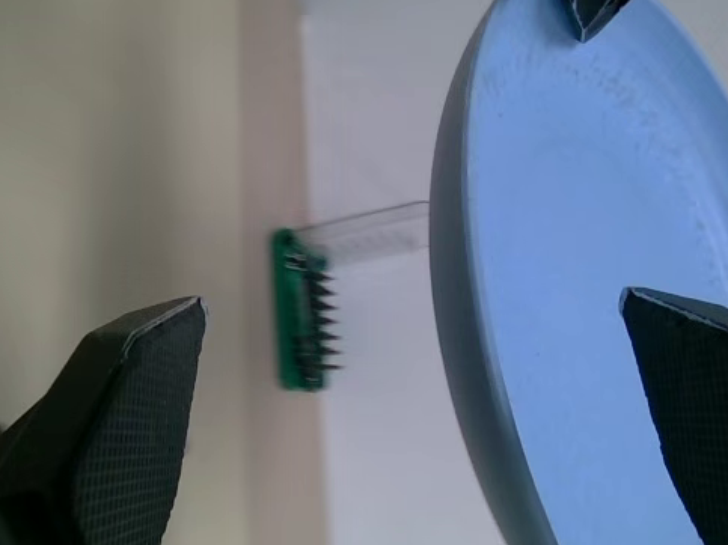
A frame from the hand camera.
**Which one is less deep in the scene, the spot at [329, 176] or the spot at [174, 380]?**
When the spot at [329, 176] and the spot at [174, 380] are compared by distance to the camera, the closer is the spot at [174, 380].

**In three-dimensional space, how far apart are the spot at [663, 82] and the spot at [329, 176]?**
The estimated distance from the spot at [329, 176] to the spot at [663, 82] is 48.7 centimetres.

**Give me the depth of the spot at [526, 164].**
Seen from the camera, the spot at [526, 164] lies at a depth of 17.2 centimetres.

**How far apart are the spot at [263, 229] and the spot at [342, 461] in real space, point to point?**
A string stretched from the spot at [263, 229] to the spot at [342, 461] would measure 24.8 centimetres.

